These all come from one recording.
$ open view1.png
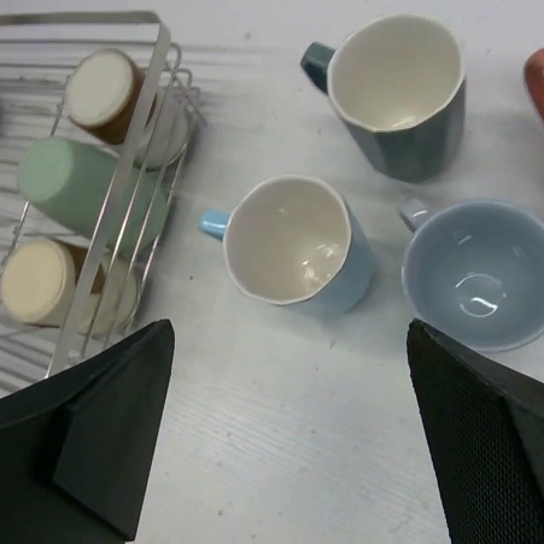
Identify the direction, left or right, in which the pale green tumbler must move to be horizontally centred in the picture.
right
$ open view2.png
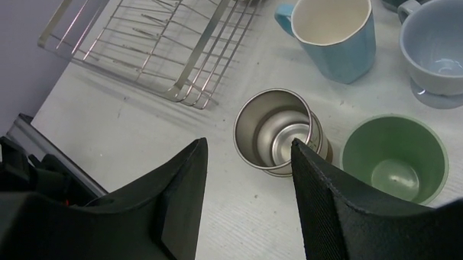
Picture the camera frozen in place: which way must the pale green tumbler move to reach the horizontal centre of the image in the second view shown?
left
